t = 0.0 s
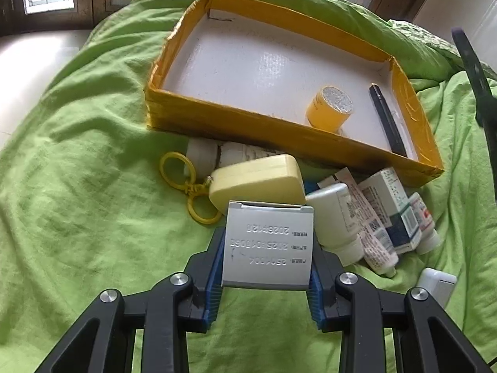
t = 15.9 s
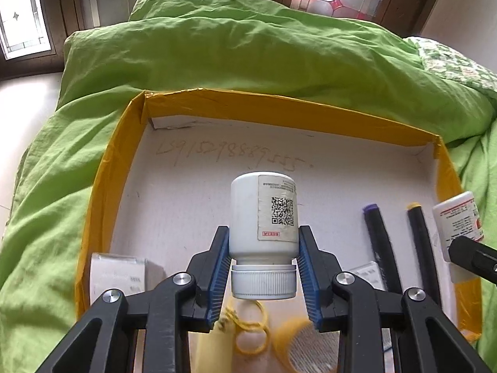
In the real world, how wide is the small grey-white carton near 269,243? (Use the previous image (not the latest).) roughly 3.2 cm
